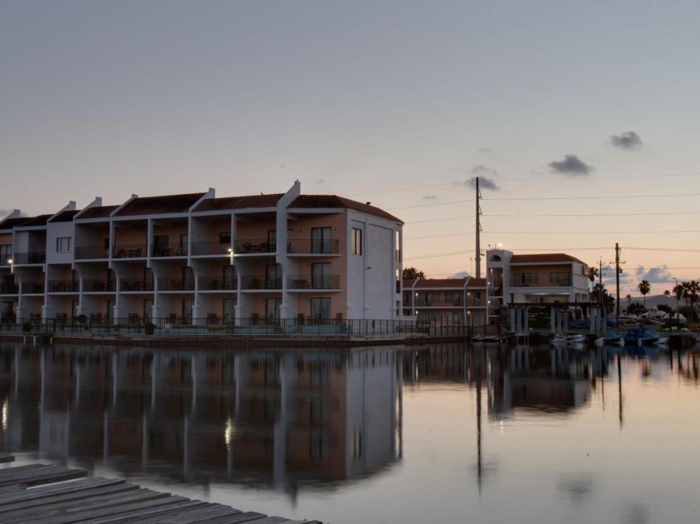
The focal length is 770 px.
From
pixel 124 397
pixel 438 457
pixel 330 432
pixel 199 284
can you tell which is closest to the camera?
pixel 438 457

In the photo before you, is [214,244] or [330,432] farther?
[214,244]

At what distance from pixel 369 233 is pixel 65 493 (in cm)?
5167

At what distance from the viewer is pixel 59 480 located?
284 inches

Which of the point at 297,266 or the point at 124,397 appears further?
the point at 297,266

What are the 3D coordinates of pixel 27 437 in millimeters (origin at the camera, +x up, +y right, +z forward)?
(-2637, -4831, 11590)

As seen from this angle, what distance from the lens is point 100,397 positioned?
17.4m

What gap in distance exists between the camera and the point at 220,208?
187 ft

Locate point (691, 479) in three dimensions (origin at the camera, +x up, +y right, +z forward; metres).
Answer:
(-2.68, 4.20, 9.58)

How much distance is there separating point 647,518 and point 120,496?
499 cm

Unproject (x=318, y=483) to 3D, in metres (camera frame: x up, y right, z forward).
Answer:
(-2.51, -0.36, 8.76)

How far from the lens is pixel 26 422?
43.5ft

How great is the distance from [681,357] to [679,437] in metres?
30.0

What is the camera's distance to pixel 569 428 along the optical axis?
1360 centimetres

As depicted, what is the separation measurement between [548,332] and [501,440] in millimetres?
61114

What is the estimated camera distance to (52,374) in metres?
24.2

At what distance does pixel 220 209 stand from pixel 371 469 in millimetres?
48685

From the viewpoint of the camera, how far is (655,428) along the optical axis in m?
14.0

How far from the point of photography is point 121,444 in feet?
36.3

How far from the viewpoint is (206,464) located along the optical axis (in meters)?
9.68

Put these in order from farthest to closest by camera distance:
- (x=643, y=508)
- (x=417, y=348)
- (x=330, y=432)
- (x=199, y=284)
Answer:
(x=199, y=284) → (x=417, y=348) → (x=330, y=432) → (x=643, y=508)

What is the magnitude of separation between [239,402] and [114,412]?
2.87 m
